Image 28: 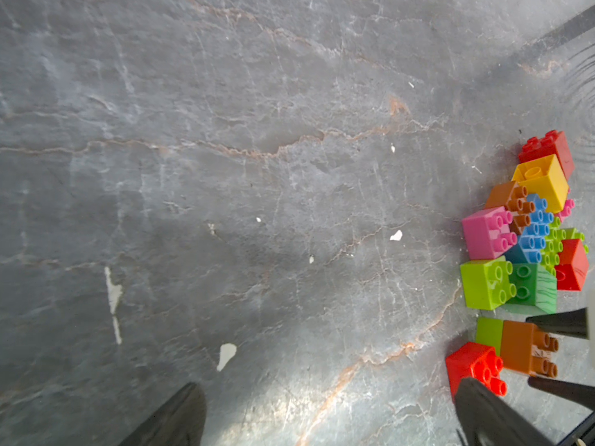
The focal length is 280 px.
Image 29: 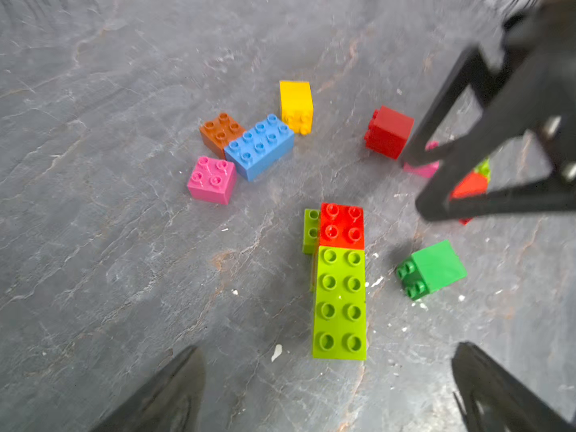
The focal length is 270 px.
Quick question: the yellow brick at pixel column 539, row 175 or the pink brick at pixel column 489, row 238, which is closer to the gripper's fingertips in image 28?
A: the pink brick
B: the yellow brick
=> A
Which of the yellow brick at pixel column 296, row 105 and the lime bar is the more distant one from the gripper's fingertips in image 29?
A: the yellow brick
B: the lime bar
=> A
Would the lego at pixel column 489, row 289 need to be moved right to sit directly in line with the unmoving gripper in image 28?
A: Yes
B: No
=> B
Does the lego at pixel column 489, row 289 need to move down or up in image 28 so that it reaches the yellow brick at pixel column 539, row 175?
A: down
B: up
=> B
